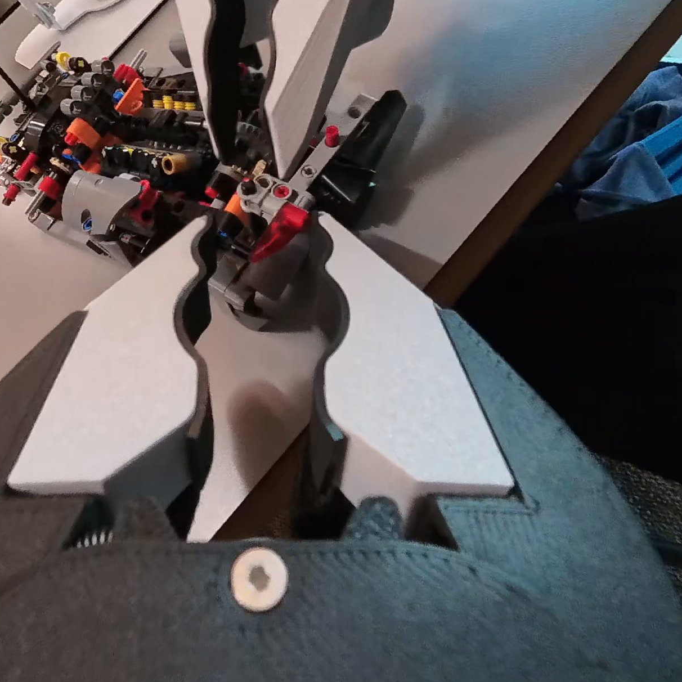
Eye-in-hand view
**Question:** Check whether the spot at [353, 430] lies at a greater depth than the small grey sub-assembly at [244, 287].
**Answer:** Nope

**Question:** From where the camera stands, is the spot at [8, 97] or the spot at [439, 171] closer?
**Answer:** spot at [439, 171]

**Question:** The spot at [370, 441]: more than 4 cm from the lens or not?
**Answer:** Yep

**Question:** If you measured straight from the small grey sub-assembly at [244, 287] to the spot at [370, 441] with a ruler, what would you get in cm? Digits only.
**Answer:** 9.3

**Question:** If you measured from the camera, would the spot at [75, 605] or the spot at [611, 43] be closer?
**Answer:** spot at [75, 605]

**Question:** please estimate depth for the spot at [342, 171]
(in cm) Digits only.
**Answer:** 15.9

